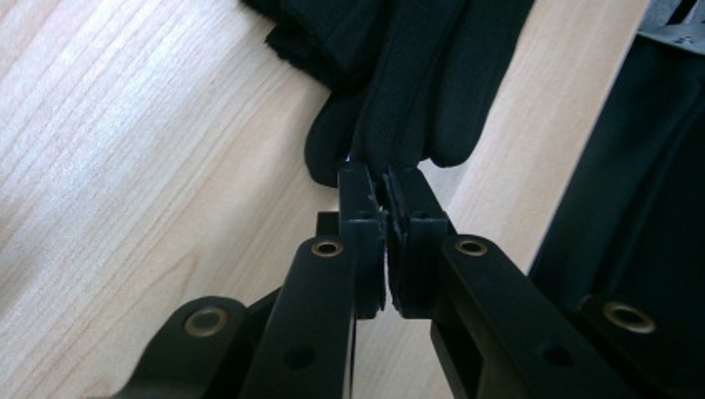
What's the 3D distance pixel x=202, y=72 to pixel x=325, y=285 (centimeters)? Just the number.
10.4

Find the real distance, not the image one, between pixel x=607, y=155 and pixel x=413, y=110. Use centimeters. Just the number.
14.2

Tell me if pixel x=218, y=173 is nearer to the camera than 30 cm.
yes

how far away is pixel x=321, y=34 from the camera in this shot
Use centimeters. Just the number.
13.3

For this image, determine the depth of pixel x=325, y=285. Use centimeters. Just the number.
6.6

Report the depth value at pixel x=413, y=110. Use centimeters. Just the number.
12.8

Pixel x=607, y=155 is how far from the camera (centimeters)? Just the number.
20.1

